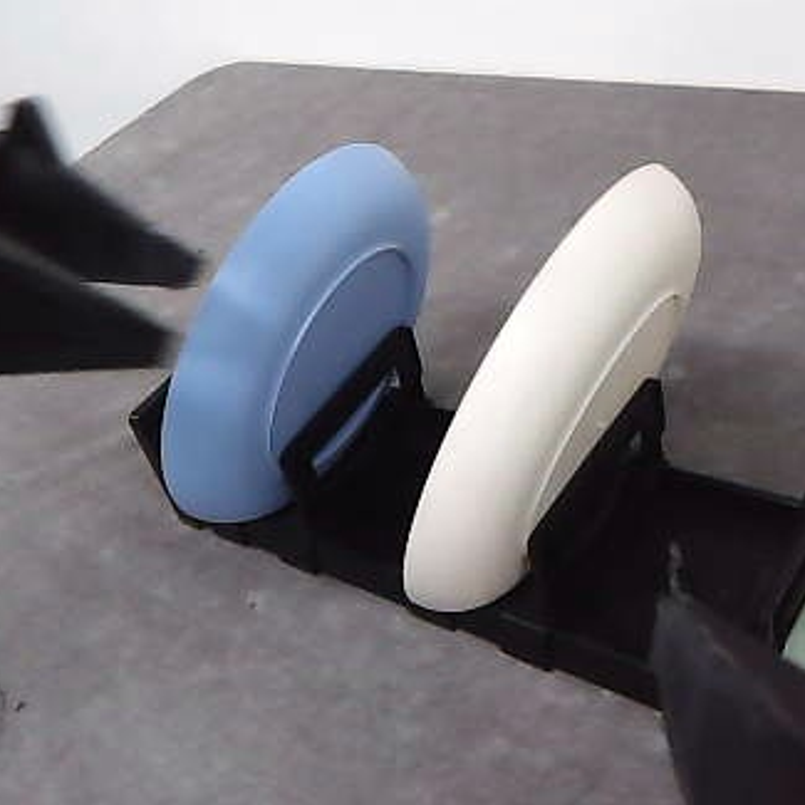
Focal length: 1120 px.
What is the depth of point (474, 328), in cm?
67.7
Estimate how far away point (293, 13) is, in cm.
103.8
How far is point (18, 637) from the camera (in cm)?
58.7
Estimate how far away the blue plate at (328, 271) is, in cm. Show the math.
Real size ≈ 18.3 cm
Edge pixels: (173, 497), (404, 169)
Size in pixels = √((404 - 173)² + (497 - 169)²) = 401 px
Distance = focal length × real size / size in pixels = 1120 × 18.3 / 401 = 51.1 cm
